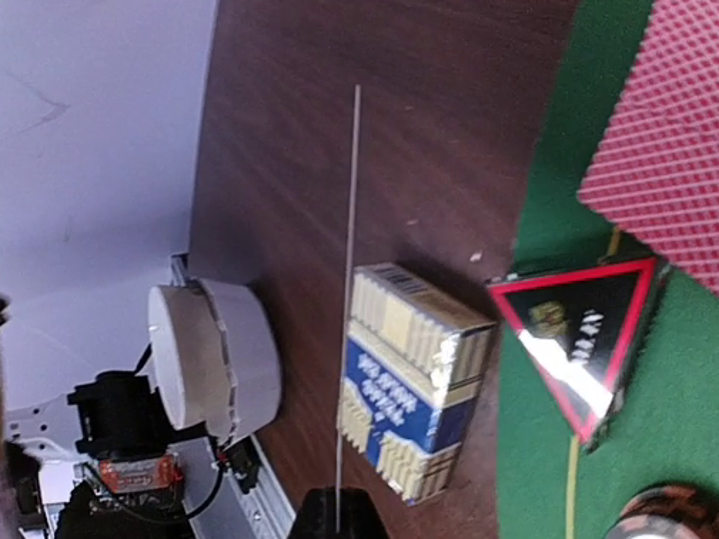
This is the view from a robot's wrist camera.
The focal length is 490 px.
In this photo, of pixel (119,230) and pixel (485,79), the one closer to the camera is pixel (485,79).
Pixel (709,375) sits 11 centimetres from the camera.
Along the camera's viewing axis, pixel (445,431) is 19 centimetres out.
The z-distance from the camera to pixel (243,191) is 37 centimetres.
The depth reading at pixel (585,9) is 12 centimetres.
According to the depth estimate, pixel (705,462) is 11 centimetres from the camera.
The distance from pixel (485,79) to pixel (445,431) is 14 centimetres.
